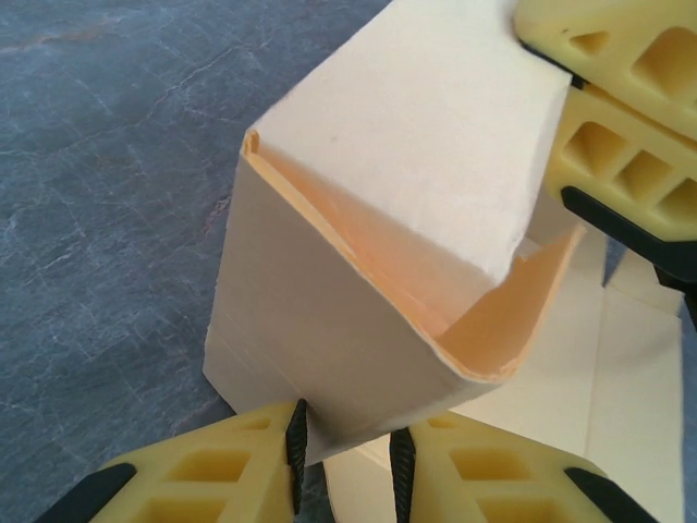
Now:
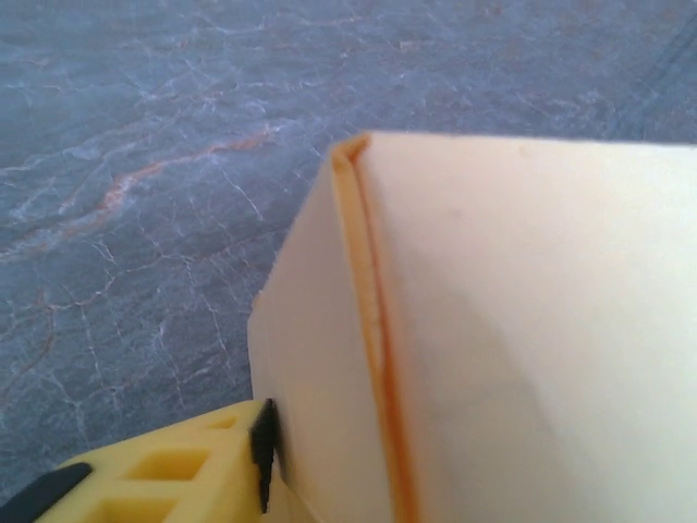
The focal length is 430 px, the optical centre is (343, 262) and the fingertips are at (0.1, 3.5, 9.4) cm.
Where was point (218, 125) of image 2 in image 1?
[46, 13]
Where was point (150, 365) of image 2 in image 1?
[6, 256]
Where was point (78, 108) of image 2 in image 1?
out of view
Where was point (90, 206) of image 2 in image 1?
out of view
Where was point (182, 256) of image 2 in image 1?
[24, 152]
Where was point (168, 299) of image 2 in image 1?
[15, 194]
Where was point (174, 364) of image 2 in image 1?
[32, 253]
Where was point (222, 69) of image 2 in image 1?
out of view
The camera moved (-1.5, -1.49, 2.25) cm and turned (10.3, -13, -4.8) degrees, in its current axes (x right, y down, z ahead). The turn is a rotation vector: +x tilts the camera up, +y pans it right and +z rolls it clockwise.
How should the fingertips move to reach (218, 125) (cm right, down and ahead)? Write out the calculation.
Match in image 1: (46, 13)
Lens distortion: small, but there's too little parallax to triangulate reliably
Depth ≈ 20.2 cm
Right of the camera = (x - centre x) * depth / focal length = (218 - 343) * 20.2 / 430 = -5.9 cm
Down from the camera = (y - centre y) * depth / focal length = (125 - 262) * 20.2 / 430 = -6.4 cm
From the fingertips = (right, down, depth) - fingertips = (-5.9, -6.4, 20.2) - (0.1, 3.5, 9.4) = (-6.0, -9.9, 10.8) cm
Would closing now pinch that exact spot? no
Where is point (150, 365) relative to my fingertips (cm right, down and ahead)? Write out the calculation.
Match in image 1: (6, 256)
Lens distortion: small
Corrected for the turn = (6, 256) rotated by (-10.3, 13, 4.8) degrees = (138, 309)
Parallax in y = 309 - 365 = -56 px
Pixels from centre = 309 - 262 = 47 px
Depth = (focal length * move down - pixels from centre * move ahead) / parallax = (430 * (-1.49) - 47 * 2.25) / (-56) = (-640.7 - 105.75) / (-56) = -746.45 / (-56) = 13.3 cm
Right of the camera = (x - centre x) * depth / focal length = (150 - 343) * 13.3 / 430 = -6.0 cm
Down from the camera = (y - centre y) * depth / focal length = (365 - 262) * 13.3 / 430 = 3.2 cm
From the fingertips = (right, down, depth) - fingertips = (-6.0, 3.2, 13.3) - (0.1, 3.5, 9.4) = (-6.1, -0.3, 3.9) cm
Would closing now pinch that exact spot? no
